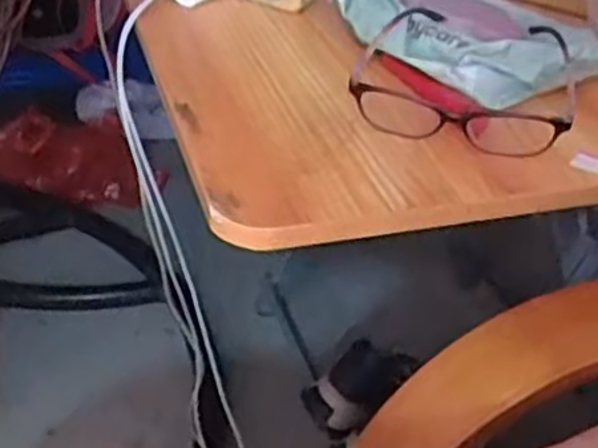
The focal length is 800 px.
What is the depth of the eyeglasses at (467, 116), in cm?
55.8
